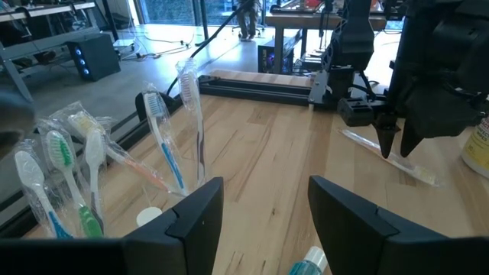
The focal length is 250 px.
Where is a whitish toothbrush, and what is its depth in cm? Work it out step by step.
Location: (94, 148)
Opposite edges: (95, 128), (95, 217)
Span in pixels = 217 − 128 = 89 px
Real span ≈ 7.7 cm
Distance = focal length × real span / span in pixels = 250 × 7.7 / 89 = 21.6 cm
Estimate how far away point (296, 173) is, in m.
0.400
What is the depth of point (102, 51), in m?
3.166
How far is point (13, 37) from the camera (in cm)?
265.1
